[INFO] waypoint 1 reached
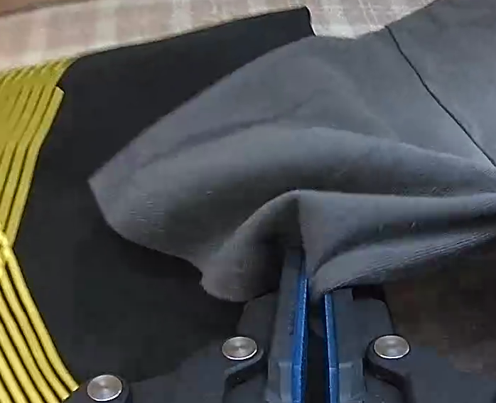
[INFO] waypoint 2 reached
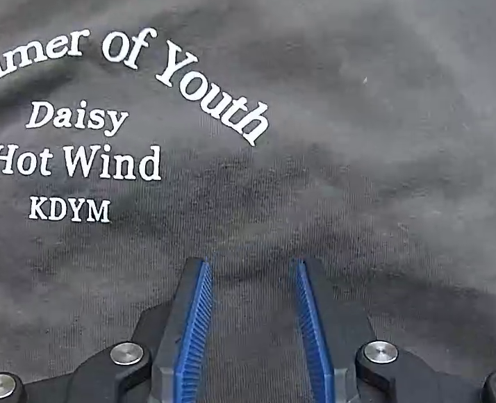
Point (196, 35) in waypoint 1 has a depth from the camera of 23.3 centimeters.
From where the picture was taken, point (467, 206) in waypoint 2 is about 13.8 centimeters away.
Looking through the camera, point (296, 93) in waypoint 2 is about 13.7 centimeters away.
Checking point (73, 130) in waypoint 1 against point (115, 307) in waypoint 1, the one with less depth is point (115, 307) in waypoint 1.
